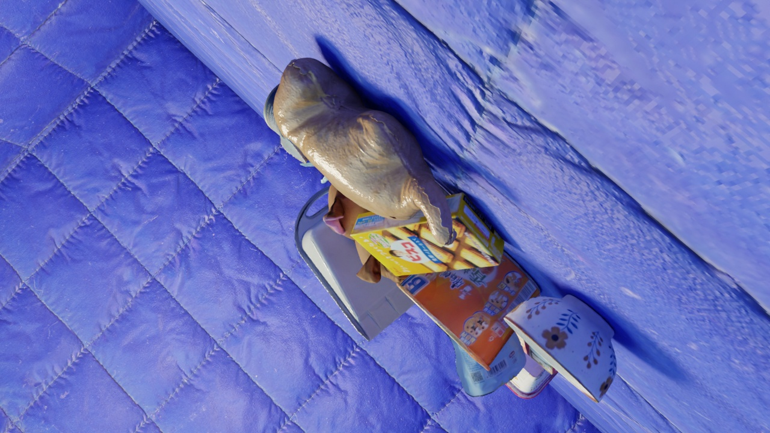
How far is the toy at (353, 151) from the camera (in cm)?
50.4
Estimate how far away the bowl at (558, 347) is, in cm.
52.9
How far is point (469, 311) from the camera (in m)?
0.611
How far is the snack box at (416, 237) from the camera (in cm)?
58.0
